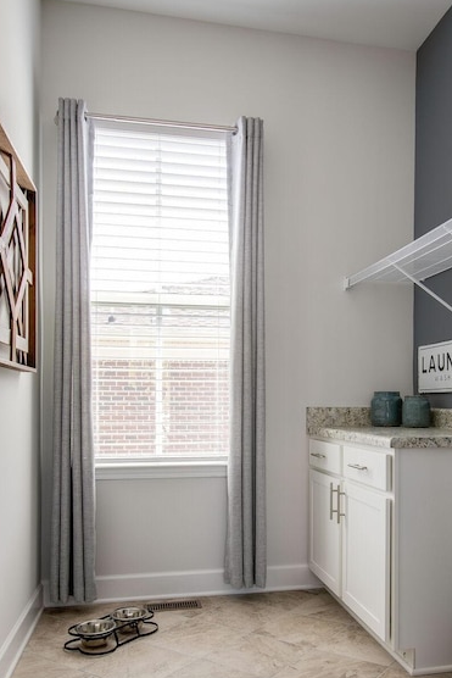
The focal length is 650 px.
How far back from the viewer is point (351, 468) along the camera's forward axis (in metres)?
2.68

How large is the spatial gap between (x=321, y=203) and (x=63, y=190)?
1.29 metres

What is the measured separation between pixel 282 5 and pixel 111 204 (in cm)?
127

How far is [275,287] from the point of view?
11.2 feet

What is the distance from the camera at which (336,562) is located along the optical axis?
2.83 metres

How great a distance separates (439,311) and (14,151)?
202 cm

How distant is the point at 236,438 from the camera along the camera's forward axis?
10.4ft

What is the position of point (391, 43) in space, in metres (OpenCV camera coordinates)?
(0.90, -1.58, 3.59)

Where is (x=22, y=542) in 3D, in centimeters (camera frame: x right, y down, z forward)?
(-84, 85, 273)

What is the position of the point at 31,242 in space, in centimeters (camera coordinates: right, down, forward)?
(-79, -39, 281)

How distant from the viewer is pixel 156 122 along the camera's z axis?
337cm

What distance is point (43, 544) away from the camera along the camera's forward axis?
125 inches

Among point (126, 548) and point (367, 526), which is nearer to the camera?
point (367, 526)

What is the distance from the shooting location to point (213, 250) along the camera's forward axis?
11.2ft

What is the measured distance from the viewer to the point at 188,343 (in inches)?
133

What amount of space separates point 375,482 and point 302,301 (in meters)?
1.29

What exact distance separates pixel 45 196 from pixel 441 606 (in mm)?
2551

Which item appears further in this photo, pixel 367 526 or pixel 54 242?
pixel 54 242

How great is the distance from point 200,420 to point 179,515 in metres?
0.49

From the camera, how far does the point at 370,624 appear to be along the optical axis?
93.2 inches

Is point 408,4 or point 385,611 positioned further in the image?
point 408,4
